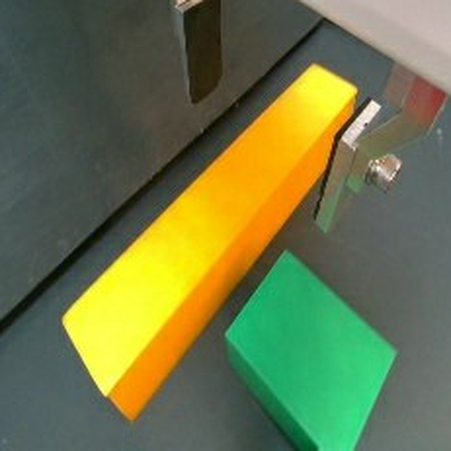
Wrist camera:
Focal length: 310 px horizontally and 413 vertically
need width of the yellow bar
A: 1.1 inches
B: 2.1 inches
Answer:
B
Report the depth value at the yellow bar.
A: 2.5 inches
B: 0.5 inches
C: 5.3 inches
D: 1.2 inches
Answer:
C
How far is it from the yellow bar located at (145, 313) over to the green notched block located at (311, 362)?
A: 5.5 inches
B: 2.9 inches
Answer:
B
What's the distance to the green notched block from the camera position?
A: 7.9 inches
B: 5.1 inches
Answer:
B
